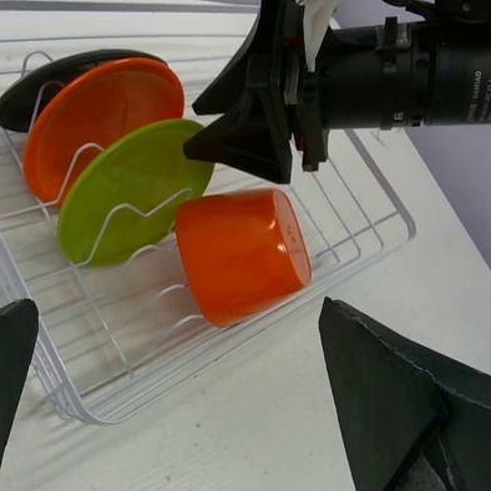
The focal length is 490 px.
> Should a rope on the orange plate seen at 123,95 be pulled rightwards to centre it in the frame? Answer in JSON.
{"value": "yes"}
> If this photo were rotated a quarter turn clockwise, which part would the green plate seen at 143,170 end up in, bottom or top? Answer in JSON.
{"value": "top"}
> During a right-to-left gripper sweep in the camera's view, is the orange cup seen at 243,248 reached before or after the gripper's present spot? Answer in JSON.
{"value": "before"}
